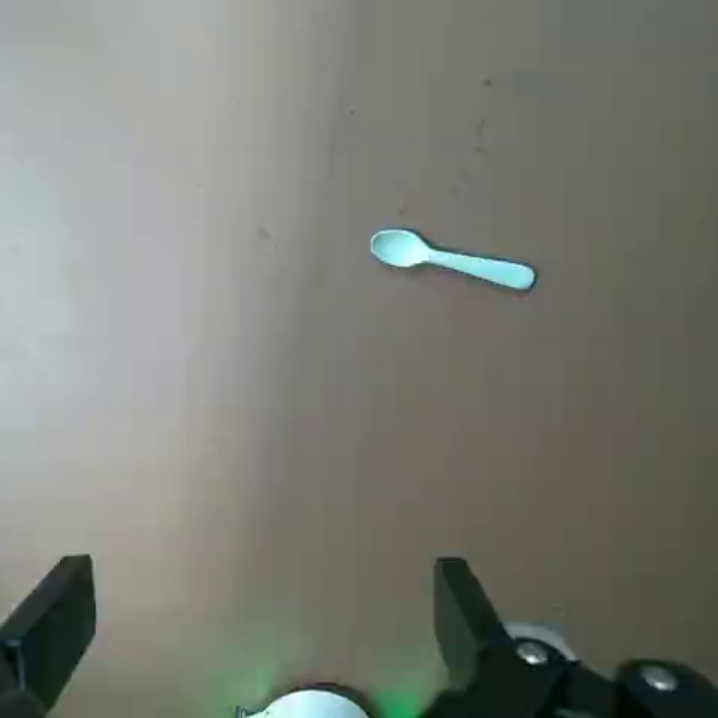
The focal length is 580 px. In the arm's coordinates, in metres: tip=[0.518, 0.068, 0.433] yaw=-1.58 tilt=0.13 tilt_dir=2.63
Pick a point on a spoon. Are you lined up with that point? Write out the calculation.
Spoon: at (400, 247)
Where the gripper would land: (321, 316)
Offset right in the image ~ 0.075 m
Offset up in the image ~ 0.066 m
Image right, in the arm's axes = (cos(yaw), sin(yaw)) = (cos(-1.58), sin(-1.58)) = (-0.009, -1.000)
Image up, in the arm's axes = (-sin(yaw), cos(yaw)) = (1.000, -0.009)
Move = offset right * image right + offset up * image up = 0.075 * (-0.009, -1.000) + 0.066 * (1.000, -0.009) = (0.065, -0.076) m
Target = tip + move = (0.518, 0.068) + (0.065, -0.076) = (0.583, -0.008) m
Distance to move = sqrt(0.065**2 + (-0.076)**2) = 0.100 m
Lined up (within 0.02 m)? 0.100 >= 0.02, so no
